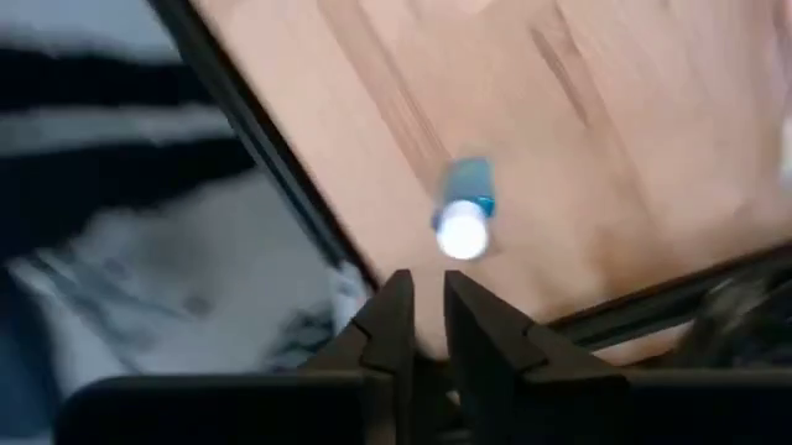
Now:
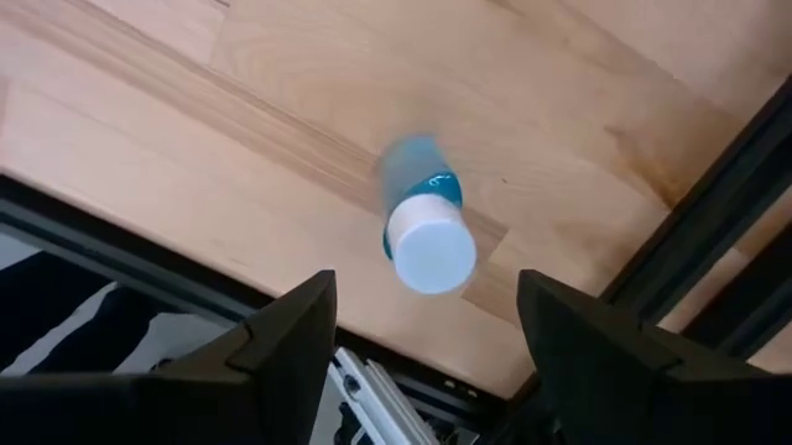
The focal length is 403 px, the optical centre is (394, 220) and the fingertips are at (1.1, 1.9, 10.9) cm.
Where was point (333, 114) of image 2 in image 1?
[442, 120]
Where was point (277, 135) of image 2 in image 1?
[400, 111]
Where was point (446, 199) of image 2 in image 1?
[482, 212]
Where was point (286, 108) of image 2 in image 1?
[415, 96]
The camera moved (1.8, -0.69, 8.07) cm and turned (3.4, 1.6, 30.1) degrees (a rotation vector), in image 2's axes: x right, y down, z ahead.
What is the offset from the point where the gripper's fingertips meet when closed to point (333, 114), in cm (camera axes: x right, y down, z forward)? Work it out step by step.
Match in image 1: (442, 120)
Lens distortion: small
With the camera's turn undone = (442, 120) rotated by (-3.4, -1.6, -30.1) degrees = (381, 137)
Shift in x = 381 - 333 = 48 px
Pixels from centre = 381 - 394 = -13 px
Depth = (focal length × move right - pixels from centre × move ahead) / shift = (403 × 1.8 - (-13) × 8.07) / 48 = (725.4 - (-104.91)) / 48 = 830.31 / 48 = 17.3 cm
Right of the camera = (x - centre x) × depth / focal length = (333 - 394) × 17.3 / 403 = -2.6 cm
Down from the camera = (y - centre y) × depth / focal length = (114 - 220) × 17.3 / 403 = -4.6 cm
From the fingertips = (right, down, depth) - fingertips = (-2.6, -4.6, 17.3) - (1.1, 1.9, 10.9) = (-3.7, -6.5, 6.4) cm
If I closed now, would that point be between the fingertips? no
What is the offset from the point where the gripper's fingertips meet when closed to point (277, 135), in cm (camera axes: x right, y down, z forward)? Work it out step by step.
Match in image 1: (400, 111)
Lens distortion: small
With the camera's turn undone = (400, 111) rotated by (-3.4, -1.6, -30.1) degrees = (341, 149)
Shift in x = 341 - 277 = 64 px
Pixels from centre = 341 - 394 = -53 px
Depth = (focal length × move right - pixels from centre × move ahead) / shift = (403 × 1.8 - (-53) × 8.07) / 64 = (725.4 - (-427.71)) / 64 = 1153.11 / 64 = 18.0 cm
Right of the camera = (x - centre x) × depth / focal length = (277 - 394) × 18.0 / 403 = -5.2 cm
Down from the camera = (y - centre y) × depth / focal length = (135 - 220) × 18.0 / 403 = -3.8 cm
From the fingertips = (right, down, depth) - fingertips = (-5.2, -3.8, 18.0) - (1.1, 1.9, 10.9) = (-6.3, -5.7, 7.1) cm
If I closed now, would that point be between the fingertips? no
